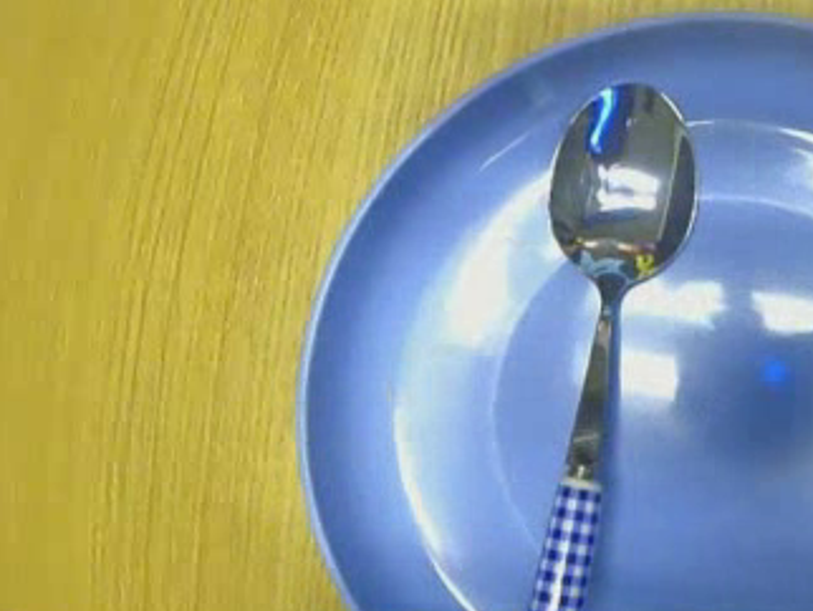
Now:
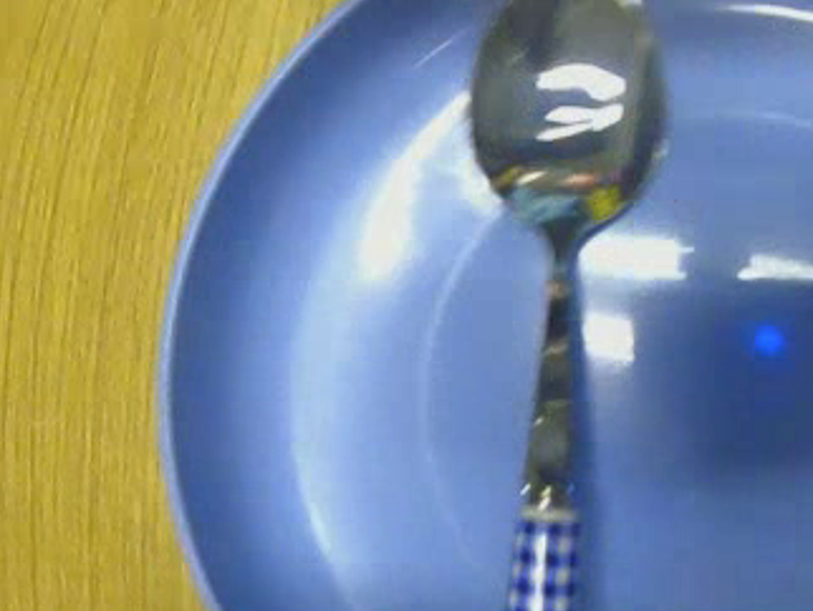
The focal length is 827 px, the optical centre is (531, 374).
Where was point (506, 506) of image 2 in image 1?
[548, 494]
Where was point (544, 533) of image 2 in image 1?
[571, 516]
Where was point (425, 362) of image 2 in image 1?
[489, 379]
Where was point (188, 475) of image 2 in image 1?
[313, 458]
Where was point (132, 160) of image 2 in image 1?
[250, 213]
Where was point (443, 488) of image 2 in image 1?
[499, 473]
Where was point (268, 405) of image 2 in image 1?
[372, 408]
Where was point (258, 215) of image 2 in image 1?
[370, 269]
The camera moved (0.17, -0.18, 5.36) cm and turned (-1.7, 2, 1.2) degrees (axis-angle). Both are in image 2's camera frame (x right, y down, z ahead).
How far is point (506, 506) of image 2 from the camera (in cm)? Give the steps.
In image 1: (548, 494)
Lens distortion: too large to triangulate
Depth by eye ≈ 15.1 cm
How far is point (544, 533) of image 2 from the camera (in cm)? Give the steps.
In image 1: (571, 516)
Lens distortion: too large to triangulate
Depth by eye ≈ 13.4 cm
